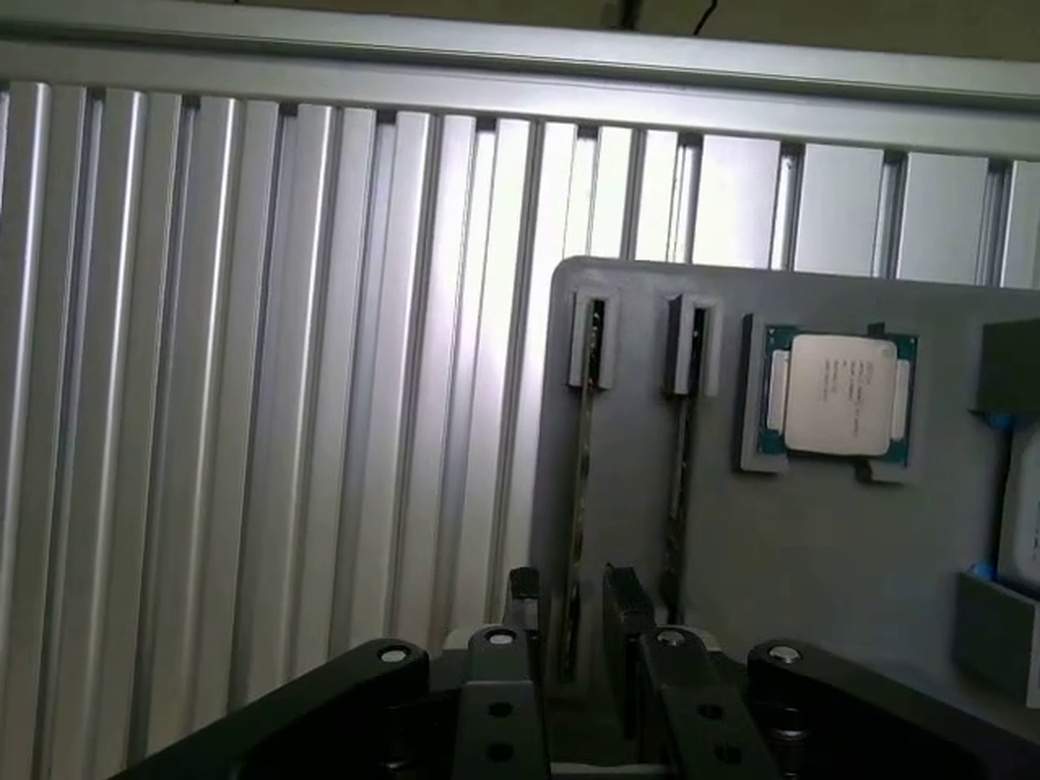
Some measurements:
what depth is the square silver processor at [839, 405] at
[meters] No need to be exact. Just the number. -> 0.23
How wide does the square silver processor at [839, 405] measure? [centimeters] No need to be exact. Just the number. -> 4
